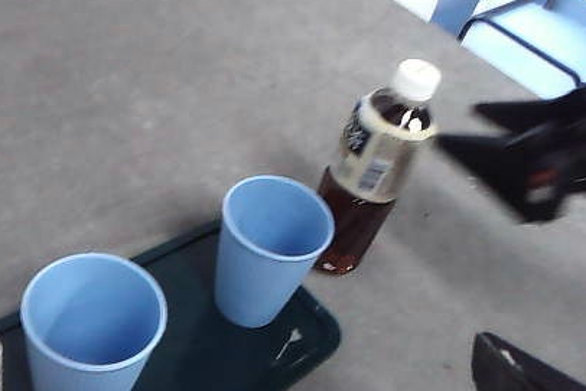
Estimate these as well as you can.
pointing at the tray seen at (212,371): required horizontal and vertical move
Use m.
0.018 left / 0.233 down
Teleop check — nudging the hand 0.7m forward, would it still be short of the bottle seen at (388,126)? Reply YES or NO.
NO.
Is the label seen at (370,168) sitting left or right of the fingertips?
right
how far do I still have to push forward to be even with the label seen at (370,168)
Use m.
0.399
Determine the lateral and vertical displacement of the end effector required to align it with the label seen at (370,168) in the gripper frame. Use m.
0.108 right / 0.091 down
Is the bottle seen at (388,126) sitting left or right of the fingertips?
right
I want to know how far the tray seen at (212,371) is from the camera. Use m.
0.509
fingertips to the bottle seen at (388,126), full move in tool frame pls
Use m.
0.117 right / 0.053 down / 0.387 forward
